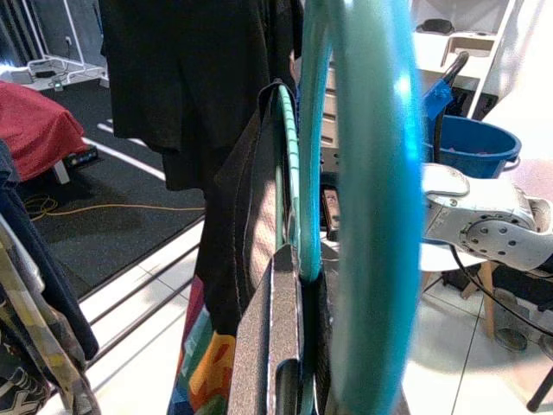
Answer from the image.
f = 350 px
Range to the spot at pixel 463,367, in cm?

101.6 centimetres.

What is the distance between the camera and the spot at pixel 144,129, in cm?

80.7 centimetres.

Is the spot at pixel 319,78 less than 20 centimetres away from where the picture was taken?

Yes.

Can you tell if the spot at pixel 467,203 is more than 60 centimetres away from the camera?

No.

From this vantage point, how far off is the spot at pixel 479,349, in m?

1.064 metres.

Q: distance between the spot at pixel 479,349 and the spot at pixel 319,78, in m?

1.254 metres.

